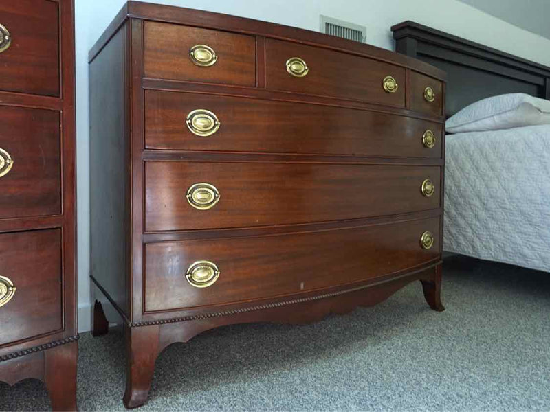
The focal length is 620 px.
distance from camera to point (371, 127) - 190cm.
the dresser leg seen at (434, 290) range from camera - 227cm.
lens-to-brass hardware seen at (202, 274) distance - 162cm.
